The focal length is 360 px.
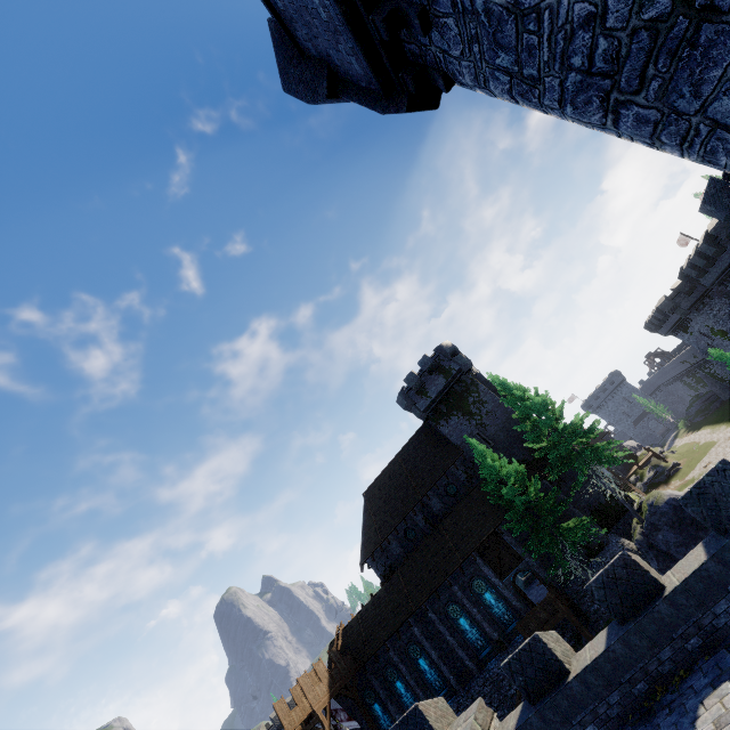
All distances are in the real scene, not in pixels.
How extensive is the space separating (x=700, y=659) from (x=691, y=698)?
0.95 metres

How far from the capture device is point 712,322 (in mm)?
45312

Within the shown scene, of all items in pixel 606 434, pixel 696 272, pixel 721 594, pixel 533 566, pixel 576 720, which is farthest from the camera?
pixel 606 434

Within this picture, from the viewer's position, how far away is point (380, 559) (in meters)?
35.8

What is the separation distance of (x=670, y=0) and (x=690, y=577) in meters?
9.97

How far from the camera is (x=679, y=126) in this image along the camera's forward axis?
3848 mm

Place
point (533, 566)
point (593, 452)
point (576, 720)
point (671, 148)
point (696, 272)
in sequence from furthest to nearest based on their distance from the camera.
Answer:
point (696, 272), point (533, 566), point (593, 452), point (576, 720), point (671, 148)

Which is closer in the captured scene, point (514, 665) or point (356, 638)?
point (514, 665)

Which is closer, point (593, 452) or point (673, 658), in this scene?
point (673, 658)

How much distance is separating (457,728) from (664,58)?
13831mm

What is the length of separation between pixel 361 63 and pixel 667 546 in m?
28.9

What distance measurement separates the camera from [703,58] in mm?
3176

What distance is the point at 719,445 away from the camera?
4953cm

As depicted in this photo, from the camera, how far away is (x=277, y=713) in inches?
1061

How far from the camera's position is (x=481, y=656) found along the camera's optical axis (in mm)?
27609

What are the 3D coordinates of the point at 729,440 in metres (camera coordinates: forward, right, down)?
(47.75, 47.68, 9.92)

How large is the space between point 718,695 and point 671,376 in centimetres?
9337

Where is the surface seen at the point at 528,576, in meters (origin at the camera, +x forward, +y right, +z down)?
(36.69, 16.45, 21.27)

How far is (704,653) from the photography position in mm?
7492

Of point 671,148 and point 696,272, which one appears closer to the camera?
point 671,148

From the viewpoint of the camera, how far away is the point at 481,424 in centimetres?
3369

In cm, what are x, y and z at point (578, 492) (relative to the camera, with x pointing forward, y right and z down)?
(2922, 1712, 1018)

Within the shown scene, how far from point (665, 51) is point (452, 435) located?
33.3 metres
